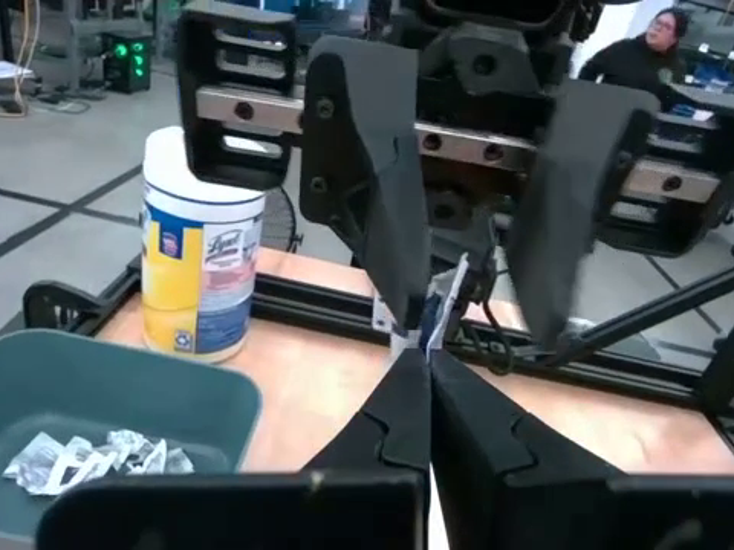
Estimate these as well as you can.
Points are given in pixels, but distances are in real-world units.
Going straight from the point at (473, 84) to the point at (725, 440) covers 61 cm.
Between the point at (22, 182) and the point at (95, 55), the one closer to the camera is the point at (22, 182).
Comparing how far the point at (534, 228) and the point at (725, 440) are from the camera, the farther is the point at (725, 440).
